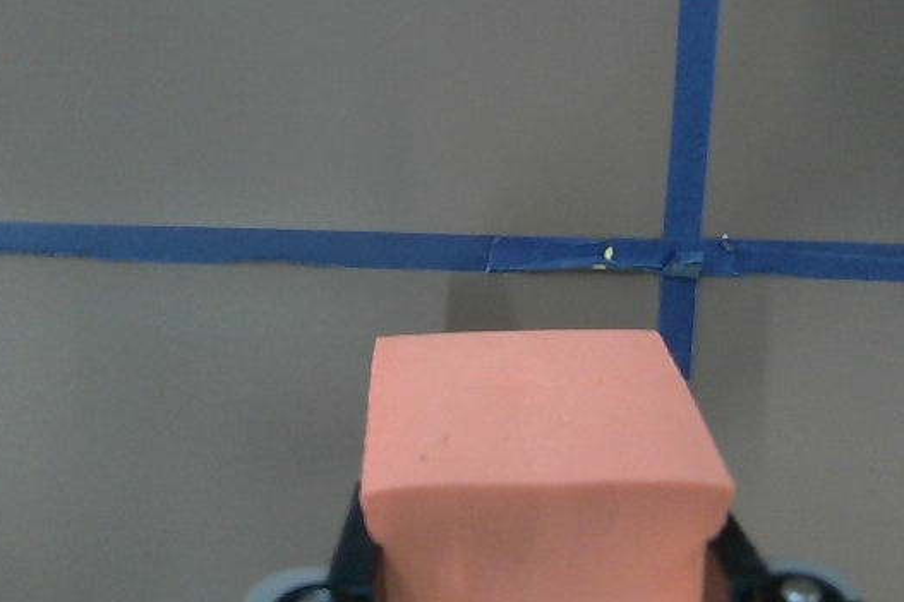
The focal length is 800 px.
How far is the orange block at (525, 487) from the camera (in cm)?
14.2
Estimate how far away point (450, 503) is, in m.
0.14
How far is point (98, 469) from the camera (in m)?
0.22
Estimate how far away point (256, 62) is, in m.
0.21
